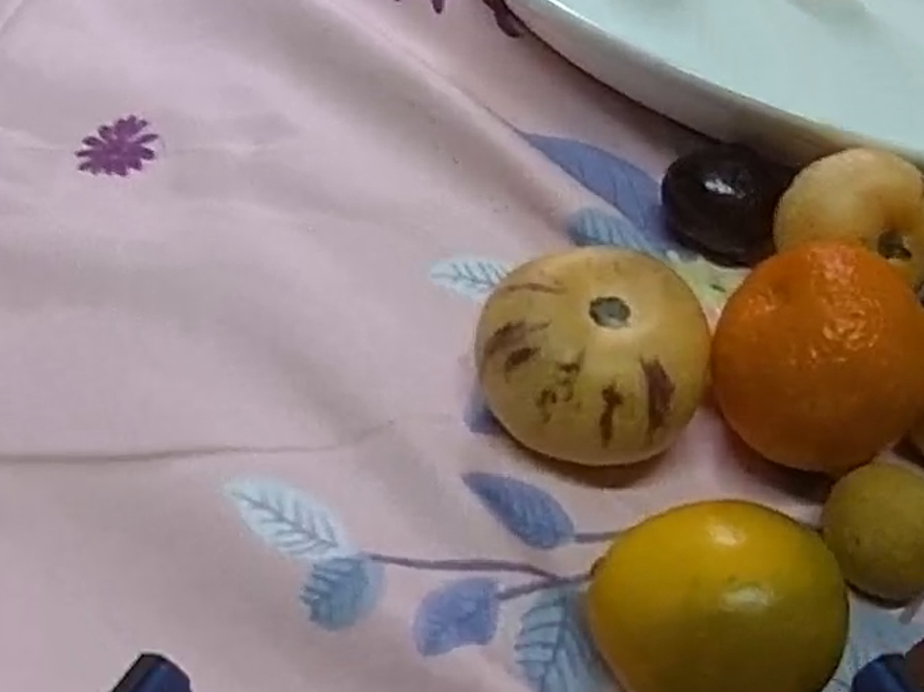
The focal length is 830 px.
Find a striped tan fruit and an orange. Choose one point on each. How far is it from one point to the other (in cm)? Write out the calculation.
Striped tan fruit: pixel (587, 345), depth ~ 14.6 cm
Orange: pixel (820, 345), depth ~ 14.4 cm
Difference in the image plane ~ 4.3 cm
Depth difference = 14.6 - 14.4 = 0.2 cm
Distance = sqrt(difference in the image plane**2 + depth difference**2) = sqrt(4.3**2 + 0.2**2) = 4.3 cm
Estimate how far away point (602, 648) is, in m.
0.127
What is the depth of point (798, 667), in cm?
11.7
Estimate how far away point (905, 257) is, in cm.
18.5
